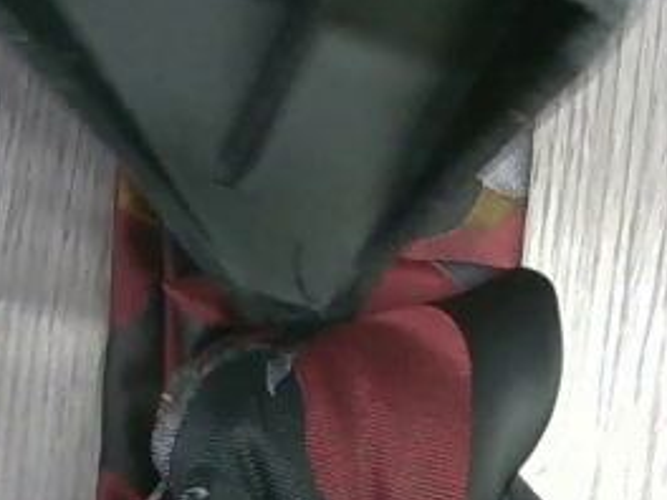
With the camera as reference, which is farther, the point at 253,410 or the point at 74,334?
the point at 74,334

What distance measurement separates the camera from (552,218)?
0.175 meters

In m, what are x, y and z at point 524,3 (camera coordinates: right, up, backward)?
(0.018, 0.023, -0.095)

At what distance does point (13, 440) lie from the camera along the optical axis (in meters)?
0.158

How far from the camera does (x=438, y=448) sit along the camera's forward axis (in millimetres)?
115

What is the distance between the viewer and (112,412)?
6.24 inches

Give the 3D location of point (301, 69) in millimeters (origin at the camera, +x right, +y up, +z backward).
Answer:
(-3, 18, -105)

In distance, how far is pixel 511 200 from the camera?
17.4cm

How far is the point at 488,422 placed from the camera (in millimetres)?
119

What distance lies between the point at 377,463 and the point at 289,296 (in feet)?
0.093

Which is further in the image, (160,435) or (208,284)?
(208,284)

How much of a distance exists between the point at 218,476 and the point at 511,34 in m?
0.058

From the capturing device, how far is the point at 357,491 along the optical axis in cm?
11.2

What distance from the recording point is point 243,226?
0.403 ft

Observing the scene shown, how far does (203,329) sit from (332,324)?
0.086 feet

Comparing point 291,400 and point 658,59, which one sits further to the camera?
point 658,59

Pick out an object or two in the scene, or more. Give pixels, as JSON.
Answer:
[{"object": "maroon tie", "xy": [397, 430]}]
